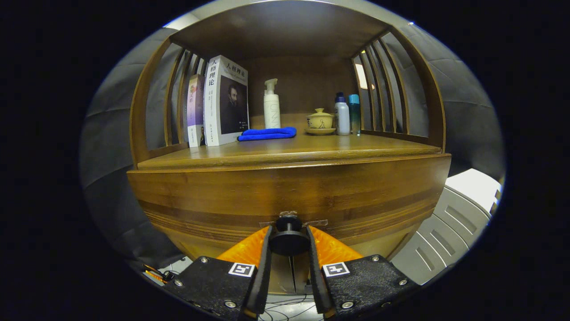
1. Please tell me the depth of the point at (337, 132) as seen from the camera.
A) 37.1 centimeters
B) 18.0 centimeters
A)
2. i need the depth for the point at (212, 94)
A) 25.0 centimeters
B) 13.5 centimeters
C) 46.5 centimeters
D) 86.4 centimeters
A)
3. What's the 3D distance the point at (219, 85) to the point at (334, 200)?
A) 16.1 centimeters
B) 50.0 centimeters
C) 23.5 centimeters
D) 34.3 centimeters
D)
